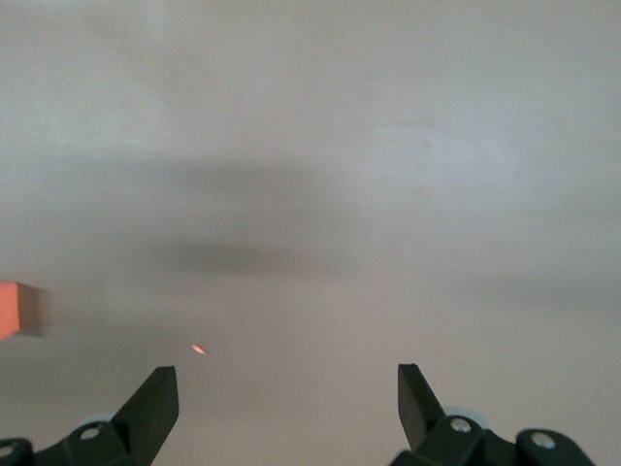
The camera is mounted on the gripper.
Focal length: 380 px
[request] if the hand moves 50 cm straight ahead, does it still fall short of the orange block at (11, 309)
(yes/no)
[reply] no
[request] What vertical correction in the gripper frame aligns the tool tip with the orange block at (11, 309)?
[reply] down by 6.0 cm
